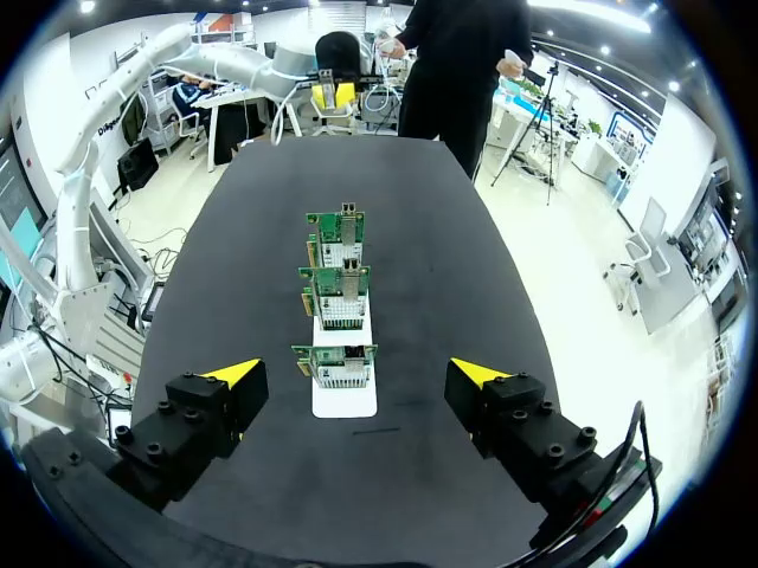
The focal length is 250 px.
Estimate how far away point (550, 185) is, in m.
2.208
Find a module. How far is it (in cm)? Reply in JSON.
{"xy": [335, 241], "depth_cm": 29.4}
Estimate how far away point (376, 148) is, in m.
0.655
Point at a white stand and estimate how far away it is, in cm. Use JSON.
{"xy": [333, 402], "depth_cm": 28.1}
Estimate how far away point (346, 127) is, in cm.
239.0
